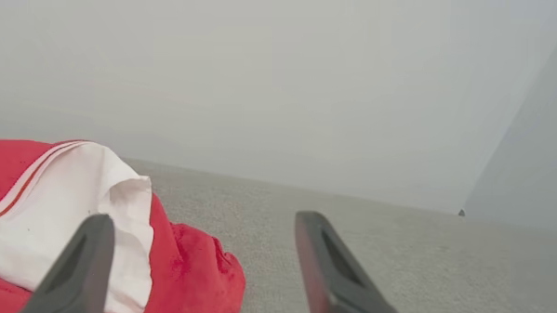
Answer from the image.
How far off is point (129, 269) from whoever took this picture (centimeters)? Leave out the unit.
26.3
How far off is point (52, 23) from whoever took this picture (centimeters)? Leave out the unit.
54.3
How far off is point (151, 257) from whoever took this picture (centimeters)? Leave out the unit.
29.1
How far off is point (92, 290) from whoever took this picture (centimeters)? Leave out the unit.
8.1
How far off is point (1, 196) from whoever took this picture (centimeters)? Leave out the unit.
28.5
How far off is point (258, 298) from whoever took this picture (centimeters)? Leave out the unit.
31.2
